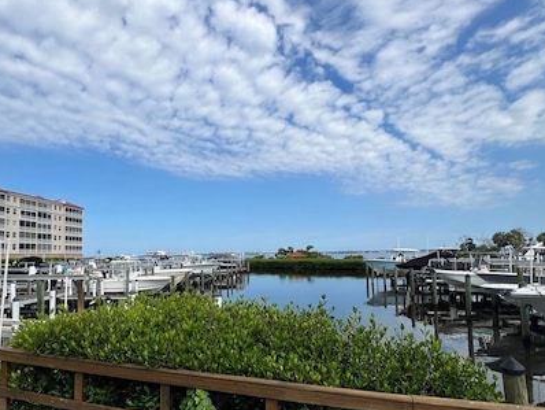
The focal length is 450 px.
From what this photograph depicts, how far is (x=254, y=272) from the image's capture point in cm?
6936

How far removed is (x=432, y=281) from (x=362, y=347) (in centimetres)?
2601

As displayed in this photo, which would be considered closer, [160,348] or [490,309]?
[160,348]

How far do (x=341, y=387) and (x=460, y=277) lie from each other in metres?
22.3

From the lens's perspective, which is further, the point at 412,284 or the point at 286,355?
the point at 412,284

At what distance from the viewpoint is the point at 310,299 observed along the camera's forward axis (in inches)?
1264

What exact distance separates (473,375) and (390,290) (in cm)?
4291

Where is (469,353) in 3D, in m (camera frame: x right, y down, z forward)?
(6.47, 4.98, 15.40)

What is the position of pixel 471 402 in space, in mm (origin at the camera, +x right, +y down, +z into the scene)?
(1304, 1314, 3037)

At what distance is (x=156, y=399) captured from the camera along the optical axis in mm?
3822

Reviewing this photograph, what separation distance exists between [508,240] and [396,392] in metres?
65.1

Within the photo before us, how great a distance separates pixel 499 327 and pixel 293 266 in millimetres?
44152

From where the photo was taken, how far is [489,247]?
57.9m

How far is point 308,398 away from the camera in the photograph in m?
3.22

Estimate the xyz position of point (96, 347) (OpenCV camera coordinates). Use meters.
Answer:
(-1.63, 1.32, 3.97)

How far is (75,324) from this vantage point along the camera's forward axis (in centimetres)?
420

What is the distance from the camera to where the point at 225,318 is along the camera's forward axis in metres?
4.22

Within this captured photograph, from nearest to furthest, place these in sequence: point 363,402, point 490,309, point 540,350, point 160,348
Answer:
point 363,402 < point 160,348 < point 540,350 < point 490,309

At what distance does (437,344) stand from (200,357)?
196 centimetres

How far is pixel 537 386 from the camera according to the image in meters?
11.3

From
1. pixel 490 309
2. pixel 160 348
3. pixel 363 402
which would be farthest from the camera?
pixel 490 309

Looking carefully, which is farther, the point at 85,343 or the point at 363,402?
the point at 85,343

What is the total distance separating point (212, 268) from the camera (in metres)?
41.5
